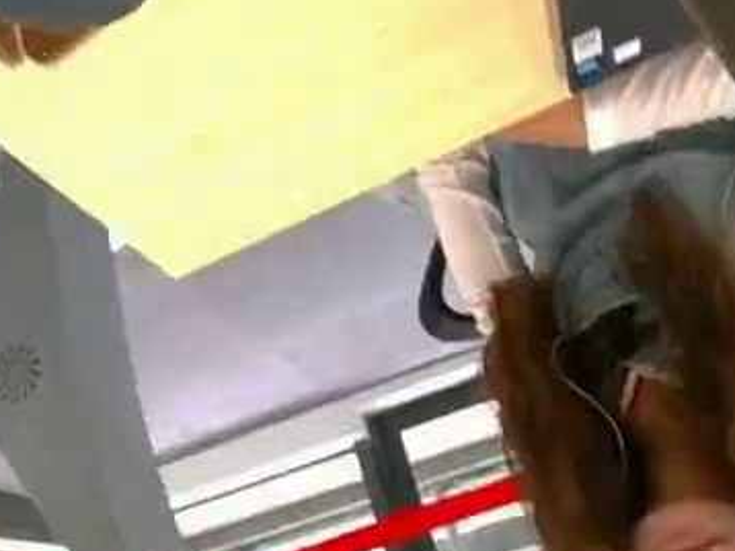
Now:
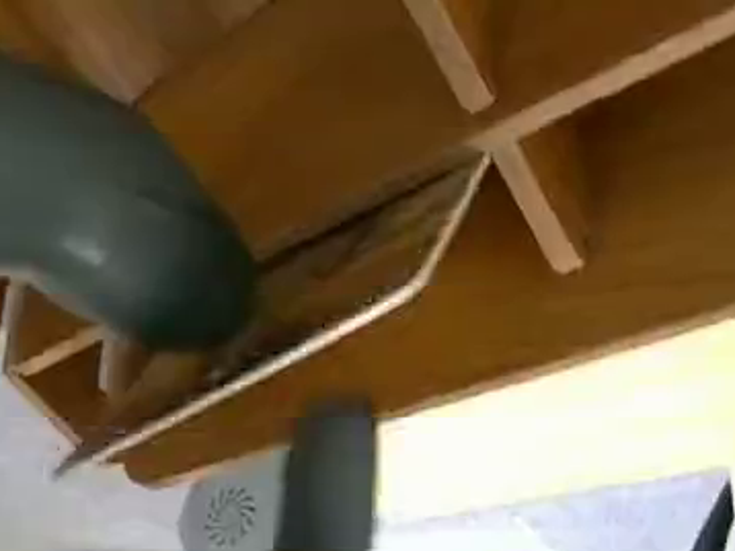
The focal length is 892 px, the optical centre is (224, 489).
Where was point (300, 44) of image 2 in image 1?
out of view
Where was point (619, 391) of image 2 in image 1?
[332, 99]
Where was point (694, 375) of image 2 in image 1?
[383, 74]
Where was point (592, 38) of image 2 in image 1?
out of view
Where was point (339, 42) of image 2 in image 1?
out of view
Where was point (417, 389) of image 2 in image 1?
out of view
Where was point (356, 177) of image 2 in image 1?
out of view
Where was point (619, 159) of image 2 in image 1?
out of view
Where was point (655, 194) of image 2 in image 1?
out of view
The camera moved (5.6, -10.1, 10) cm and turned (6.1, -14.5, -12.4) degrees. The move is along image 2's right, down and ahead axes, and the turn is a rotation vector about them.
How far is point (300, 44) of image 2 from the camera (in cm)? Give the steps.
Match in image 1: out of view, so can't triangulate
Depth: about 15.2 cm
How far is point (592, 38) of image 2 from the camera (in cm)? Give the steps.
Match in image 1: out of view, so can't triangulate
Depth: about 10.7 cm
